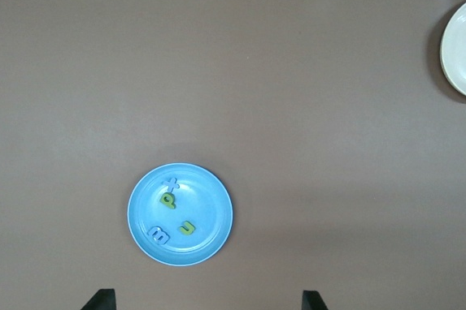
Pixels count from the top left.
Is the width of the sky blue plate at (180,213) larger than 33 centimetres?
=> no
Considering the location of the sky blue plate at (180,213), what displacement along the camera's left/right, up/down and forward/back would the blue plus at (172,185) need to reach it?
=> right: 1.3 centimetres, then down: 5.5 centimetres, then forward: 0.8 centimetres
